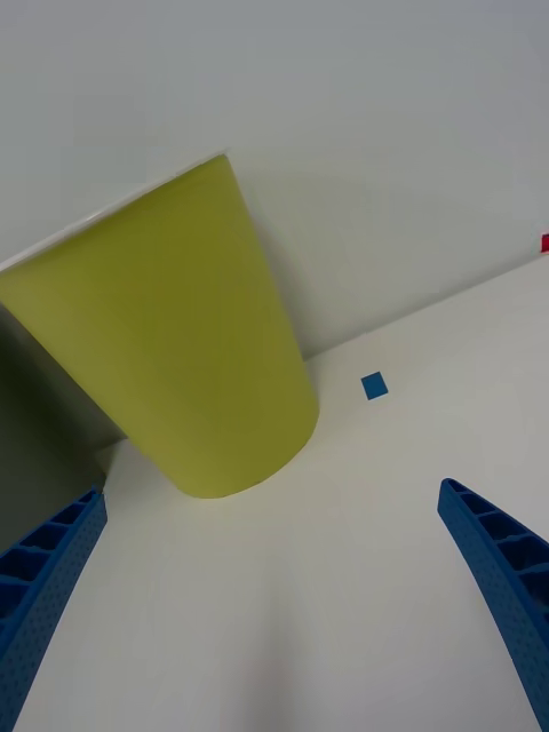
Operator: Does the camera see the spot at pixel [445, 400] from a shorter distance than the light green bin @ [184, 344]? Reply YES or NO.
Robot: NO
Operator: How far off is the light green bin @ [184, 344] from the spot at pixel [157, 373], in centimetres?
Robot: Close to 2.8 cm.
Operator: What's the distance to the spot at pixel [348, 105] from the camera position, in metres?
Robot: I'd say 0.393 m.
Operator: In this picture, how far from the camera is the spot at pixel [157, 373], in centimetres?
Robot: Somewhere near 30.0 cm.
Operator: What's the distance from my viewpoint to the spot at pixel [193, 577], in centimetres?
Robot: The spot at pixel [193, 577] sits about 30.9 cm away.
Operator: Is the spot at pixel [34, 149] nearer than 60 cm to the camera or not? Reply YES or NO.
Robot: YES
